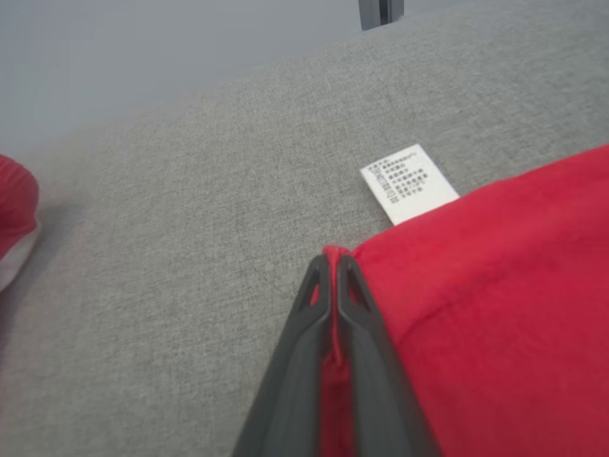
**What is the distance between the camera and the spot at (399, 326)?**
Its depth is about 8.3 centimetres.

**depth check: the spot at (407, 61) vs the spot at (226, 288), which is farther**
The spot at (407, 61).

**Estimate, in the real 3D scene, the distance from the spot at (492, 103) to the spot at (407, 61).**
Around 6.5 centimetres.

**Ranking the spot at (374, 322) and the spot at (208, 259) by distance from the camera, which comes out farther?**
The spot at (208, 259) is deeper.

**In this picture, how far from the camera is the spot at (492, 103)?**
Somewhere near 13.4 centimetres.

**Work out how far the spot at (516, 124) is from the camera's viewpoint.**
Close to 12.3 centimetres.

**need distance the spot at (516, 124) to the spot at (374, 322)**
Close to 11.0 centimetres.

